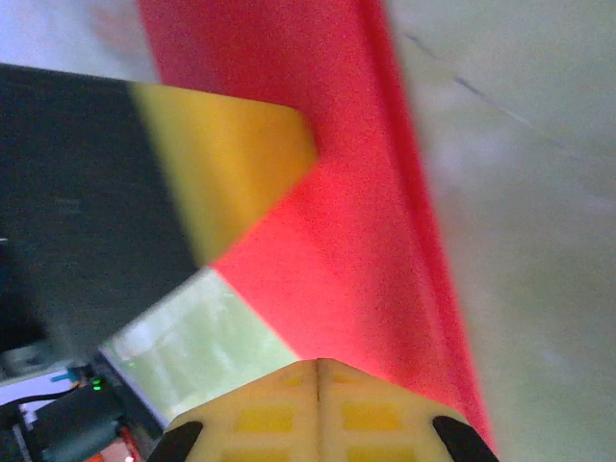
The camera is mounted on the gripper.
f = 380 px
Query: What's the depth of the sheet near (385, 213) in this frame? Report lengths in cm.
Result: Roughly 8.5 cm from the viewpoint.
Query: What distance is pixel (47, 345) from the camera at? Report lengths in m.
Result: Its depth is about 0.078 m.
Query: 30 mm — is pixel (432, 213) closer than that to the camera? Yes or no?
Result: No
